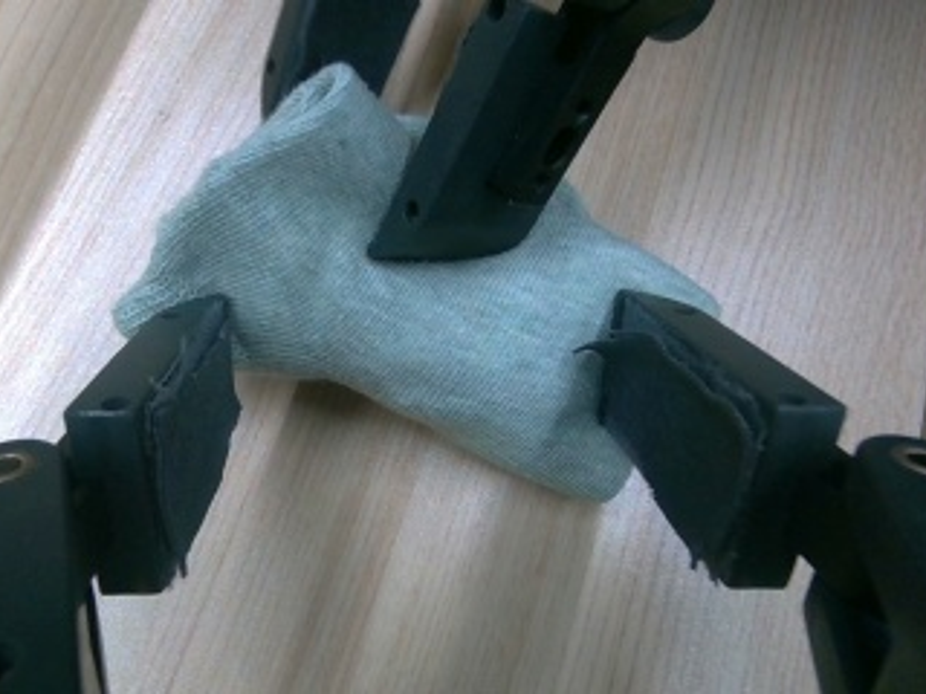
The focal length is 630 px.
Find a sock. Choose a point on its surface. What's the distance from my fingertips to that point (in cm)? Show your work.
Where the fingertips would meet: pixel (427, 388), depth ≈ 11.4 cm
Sock: pixel (397, 331), depth ≈ 9.1 cm
Ahead = object depth − fingertip depth = 9.1 − 11.4 = -2.3 cm
Right of the fingertips ≈ -0.6 cm
Down from the fingertips ≈ -1.0 cm
Distance = √(ahead² + right² + down²) = √((-2.3)² + (-0.6)² + (-1.0)²) = 2.6 cm
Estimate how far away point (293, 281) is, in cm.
9.0
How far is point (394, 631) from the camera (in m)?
0.107
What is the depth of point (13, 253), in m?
0.129
